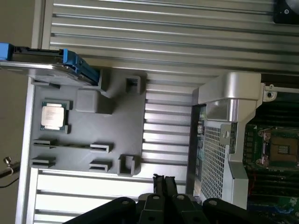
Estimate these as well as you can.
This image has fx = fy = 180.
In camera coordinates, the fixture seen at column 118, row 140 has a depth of 36.3 centimeters.
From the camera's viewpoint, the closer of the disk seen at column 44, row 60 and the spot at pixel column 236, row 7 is the disk seen at column 44, row 60.
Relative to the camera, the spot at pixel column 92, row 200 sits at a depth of 36.6 centimeters.
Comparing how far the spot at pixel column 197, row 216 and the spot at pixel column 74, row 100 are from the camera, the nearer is the spot at pixel column 197, row 216.
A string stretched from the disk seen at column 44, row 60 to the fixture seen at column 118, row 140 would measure 19.8 centimeters.
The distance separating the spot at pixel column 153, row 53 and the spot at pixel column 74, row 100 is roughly 18.4 centimeters.
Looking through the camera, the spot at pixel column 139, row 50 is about 37.4 centimeters away.
